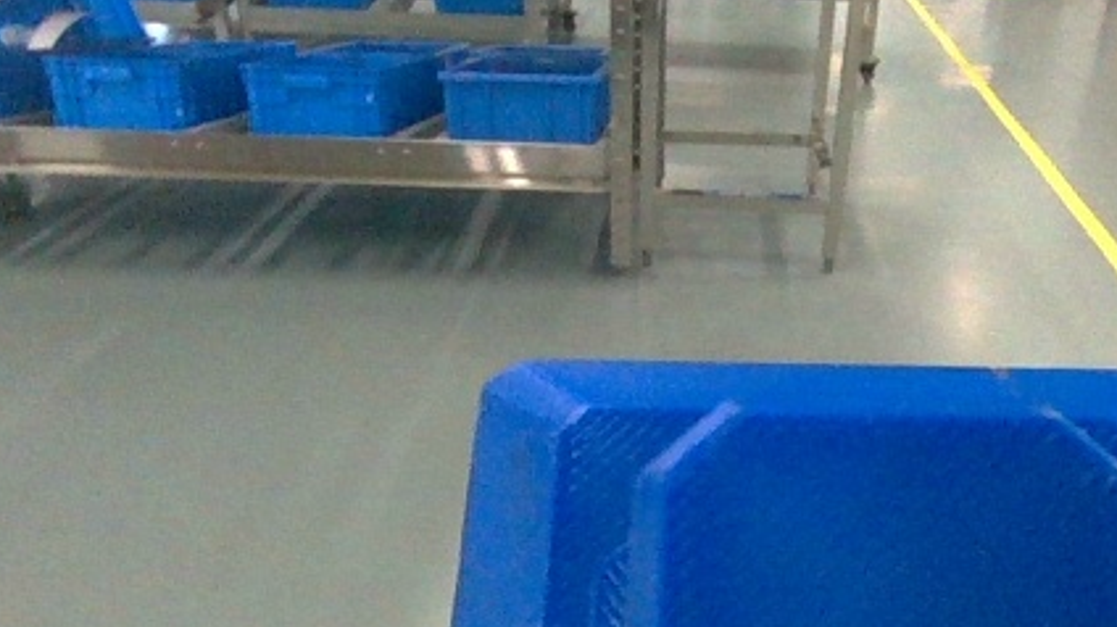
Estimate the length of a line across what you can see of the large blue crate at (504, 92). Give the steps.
Real span ≈ 35.7 cm
Edge pixels: (445, 91), (606, 96)
Apparent span = √((606 − 445)² + (96 − 91)²) = 161 px
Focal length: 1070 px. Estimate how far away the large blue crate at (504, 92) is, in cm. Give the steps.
Distance from the camera = focal length × real span / apparent span = 1070 × 35.7 / 161 = 237.3 cm
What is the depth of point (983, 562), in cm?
6.4
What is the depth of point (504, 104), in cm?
238.2
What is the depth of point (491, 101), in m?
2.38
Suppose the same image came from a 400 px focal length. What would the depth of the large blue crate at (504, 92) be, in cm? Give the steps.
Distance from the camera = focal length × real span / apparent span = 400 × 35.7 / 161 = 88.7 cm
